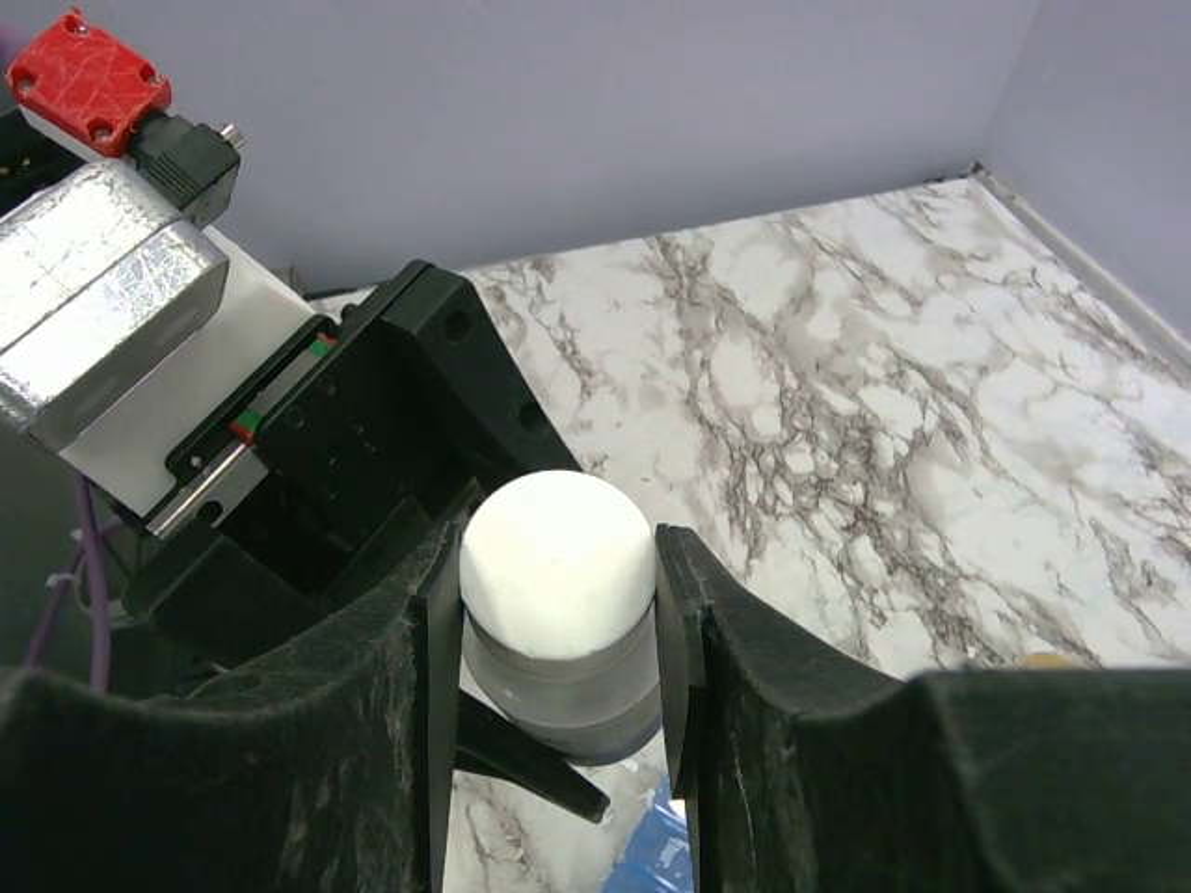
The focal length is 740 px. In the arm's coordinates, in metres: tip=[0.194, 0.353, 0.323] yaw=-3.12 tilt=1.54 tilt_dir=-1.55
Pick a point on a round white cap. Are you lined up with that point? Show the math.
Round white cap: at (555, 559)
Spot straight below the gripper: (565, 539)
Error right in the image ≈ -0.002 m
Error up in the image ≈ -0.008 m
Image right, in the arm's axes = (cos(yaw), sin(yaw)) = (cos(-3.12), sin(-3.12)) = (-1.000, -0.022)
Image up, in the arm's axes = (-sin(yaw), cos(yaw)) = (0.022, -1.000)
Move = error right * image right + error up * image up = -0.002 * (-1.000, -0.022) + (-0.008) * (0.022, -1.000) = (0.002, 0.008) m
New position = tip + move = (0.194, 0.353) + (0.002, 0.008) = (0.196, 0.361) m
Length of the move = sqrt(0.002^2 + 0.008^2) = 0.008 m
Lined up (within 0.02 m)? 0.008 < 0.02, so yes
